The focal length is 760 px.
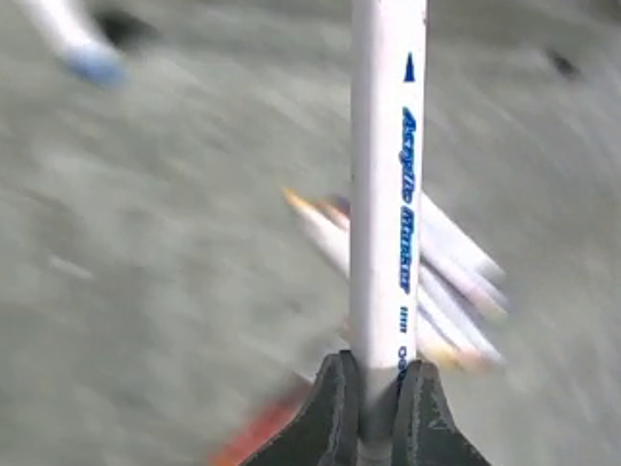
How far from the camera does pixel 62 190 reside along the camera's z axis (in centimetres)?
28.1

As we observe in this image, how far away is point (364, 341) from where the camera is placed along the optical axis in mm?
135

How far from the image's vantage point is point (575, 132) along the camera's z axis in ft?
1.845

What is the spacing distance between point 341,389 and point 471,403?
0.280m

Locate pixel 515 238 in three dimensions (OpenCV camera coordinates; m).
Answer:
(0.127, 0.003, 0.459)

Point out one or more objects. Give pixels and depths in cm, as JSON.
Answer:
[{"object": "grey-tipped white pen", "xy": [385, 205], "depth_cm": 12.9}]

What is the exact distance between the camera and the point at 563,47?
22.80 inches

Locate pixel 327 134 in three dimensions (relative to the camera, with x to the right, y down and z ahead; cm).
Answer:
(0.9, -4.8, 38.0)

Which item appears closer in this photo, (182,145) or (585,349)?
(182,145)

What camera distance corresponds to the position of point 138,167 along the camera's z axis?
0.304m

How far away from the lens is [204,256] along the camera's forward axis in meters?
0.309

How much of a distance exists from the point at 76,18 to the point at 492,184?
0.262 metres

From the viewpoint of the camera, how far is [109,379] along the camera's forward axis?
26.7 centimetres

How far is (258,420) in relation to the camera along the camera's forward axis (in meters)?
0.298

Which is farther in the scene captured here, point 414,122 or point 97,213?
point 97,213

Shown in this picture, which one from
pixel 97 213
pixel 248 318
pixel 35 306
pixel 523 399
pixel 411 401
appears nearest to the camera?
pixel 411 401

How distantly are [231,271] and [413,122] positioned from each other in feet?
0.642
